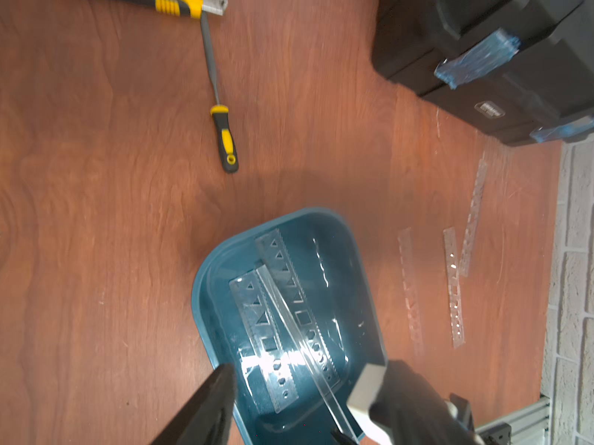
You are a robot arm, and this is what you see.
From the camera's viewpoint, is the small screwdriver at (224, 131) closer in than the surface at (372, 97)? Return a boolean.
True
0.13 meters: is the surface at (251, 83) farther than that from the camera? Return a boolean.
True
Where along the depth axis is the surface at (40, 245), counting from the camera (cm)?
21.6 centimeters.
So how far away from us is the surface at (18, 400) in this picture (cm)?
21.2 centimeters.
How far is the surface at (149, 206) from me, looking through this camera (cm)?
24.5 centimeters.
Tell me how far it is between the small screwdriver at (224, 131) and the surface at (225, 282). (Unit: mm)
145 millimeters.
